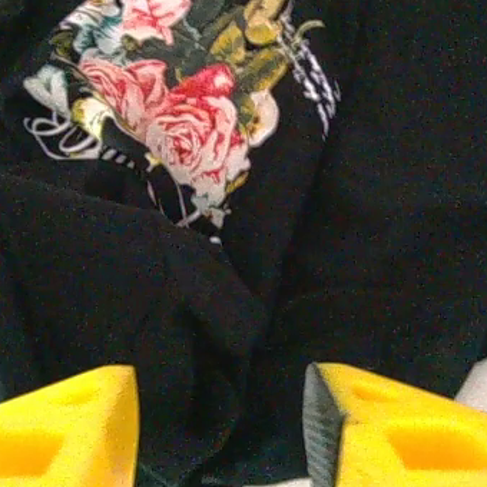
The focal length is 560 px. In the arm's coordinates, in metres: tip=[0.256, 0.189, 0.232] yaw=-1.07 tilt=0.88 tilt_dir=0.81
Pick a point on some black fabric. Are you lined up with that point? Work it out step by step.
Black fabric: at (357, 52)
Where the gripper would land, going straight down: (369, 395)
Gap right in the image ≈ 0.013 m (measured parallel to the ground, though from here the point appears left of the landing spot)
Gap up in the image ≈ 0.187 m
Image right, in the arm's axes = (cos(yaw), sin(yaw)) = (cos(-1.07), sin(-1.07)) = (0.480, -0.877)
Image up, in the arm's axes = (-sin(yaw), cos(yaw)) = (0.877, 0.480)
Move = gap right × image right + gap up × image up = 0.013 × (0.480, -0.877) + 0.187 × (0.877, 0.480) = (0.170, 0.078) m
Target = tip + move = (0.256, 0.189) + (0.170, 0.078) = (0.426, 0.267) m
Distance to move = √(0.170² + 0.078²) = 0.187 m
Lined up (within 0.02 m)? 0.187 ≥ 0.02, so no
